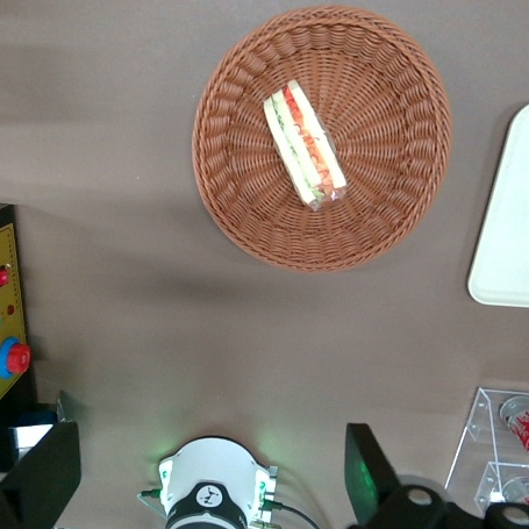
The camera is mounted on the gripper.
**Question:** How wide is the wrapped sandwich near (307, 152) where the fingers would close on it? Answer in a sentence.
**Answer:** My estimate is 0.053 m.

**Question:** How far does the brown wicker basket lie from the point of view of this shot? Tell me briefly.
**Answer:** 0.531 m or so.

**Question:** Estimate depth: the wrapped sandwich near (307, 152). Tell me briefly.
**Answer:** Depth: 0.472 m.

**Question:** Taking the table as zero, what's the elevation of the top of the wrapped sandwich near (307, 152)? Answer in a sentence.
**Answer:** It reaches 0.129 m.

